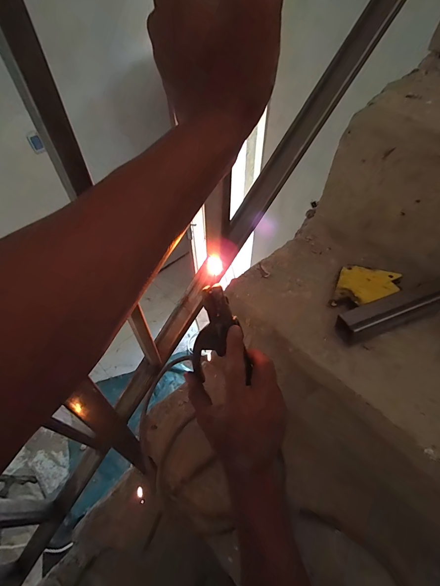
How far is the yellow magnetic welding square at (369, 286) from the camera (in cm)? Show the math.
Endpoints: (333, 291), (400, 289)
Real size ≈ 9.7 cm
Size in pixels = √((400 - 333)² + (291 - 289)²) = 67 px
Focal length ≈ 290 px
Distance = focal length × real size / size in pixels = 290 × 9.7 / 67 = 42.0 cm
